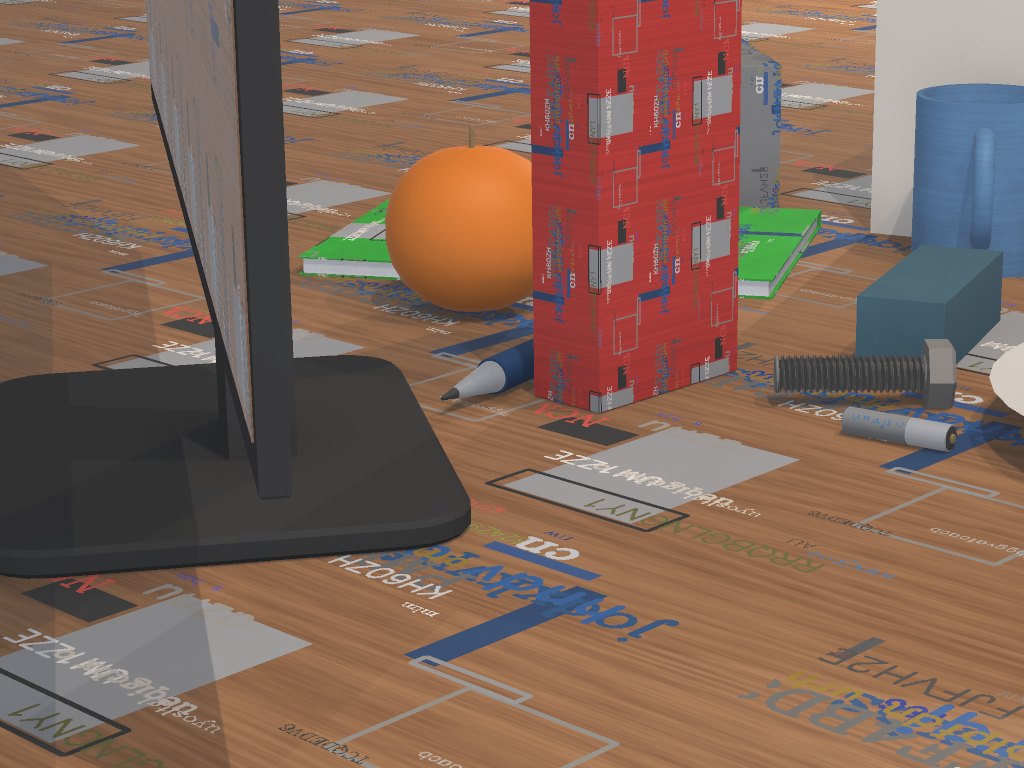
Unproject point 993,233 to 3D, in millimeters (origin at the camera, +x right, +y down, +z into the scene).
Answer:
(235, -73, 1141)

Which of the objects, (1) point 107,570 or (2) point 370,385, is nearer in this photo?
(1) point 107,570

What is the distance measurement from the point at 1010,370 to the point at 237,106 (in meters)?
0.456

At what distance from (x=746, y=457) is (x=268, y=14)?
39.3 cm

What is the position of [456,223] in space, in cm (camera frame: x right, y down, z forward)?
(-2.5, -7.2, 105.5)

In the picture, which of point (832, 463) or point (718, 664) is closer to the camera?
point (718, 664)

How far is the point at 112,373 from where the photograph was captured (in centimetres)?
96.9

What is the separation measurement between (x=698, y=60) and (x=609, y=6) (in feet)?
0.193

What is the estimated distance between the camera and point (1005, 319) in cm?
107.1

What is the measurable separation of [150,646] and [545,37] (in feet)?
1.052

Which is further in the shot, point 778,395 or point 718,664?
point 778,395

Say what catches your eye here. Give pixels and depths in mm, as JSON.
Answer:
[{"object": "mug", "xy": [970, 170], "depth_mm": 1134}, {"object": "battery", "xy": [899, 429], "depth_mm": 889}]

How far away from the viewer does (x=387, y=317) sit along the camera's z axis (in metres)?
1.091

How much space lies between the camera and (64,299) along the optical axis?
1.133 meters

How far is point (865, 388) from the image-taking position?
94.5 centimetres

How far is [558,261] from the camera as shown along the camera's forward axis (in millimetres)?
935

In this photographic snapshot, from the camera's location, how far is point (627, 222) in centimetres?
92.7

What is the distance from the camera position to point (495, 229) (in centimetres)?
105.6
